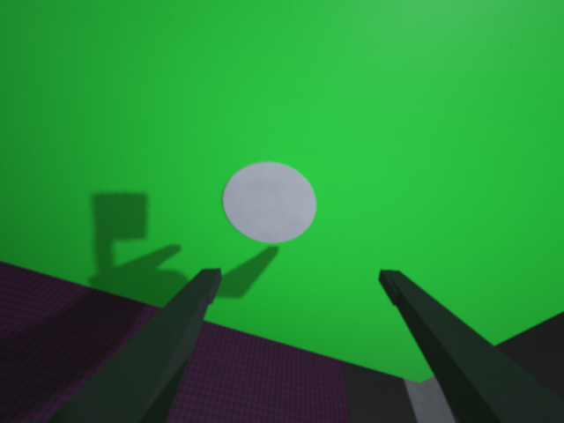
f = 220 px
**Can you estimate how far the point at (519, 48) is from the coaster at (269, 202)?
A: 41.3 centimetres B: 21.3 centimetres C: 80.0 centimetres**
B

**Can you estimate how far the point at (443, 411) is from the point at (84, 275)?
A: 231.3 centimetres B: 118.8 centimetres C: 61.0 centimetres D: 450.1 centimetres**
A

**Can you estimate how far the point at (551, 137) is from the point at (92, 232)?
A: 8.2 centimetres B: 46.2 centimetres C: 14.6 centimetres D: 26.0 centimetres**
B

**Can you estimate how far the point at (109, 340) is from the point at (0, 121)?
A: 7.2 centimetres B: 26.0 centimetres C: 13.7 centimetres D: 49.4 centimetres**
D

**From where this photo was taken, how far away is the coaster at (269, 202)?
A: 22.6 centimetres B: 16.0 centimetres**
A

**I'd like to know which is nearer the camera: the point at (0, 121) or the point at (84, 275).
A: the point at (84, 275) B: the point at (0, 121)**
B

**How far does the camera sit from the point at (92, 232)?
A: 12.7 centimetres B: 27.2 centimetres C: 5.9 centimetres**
B

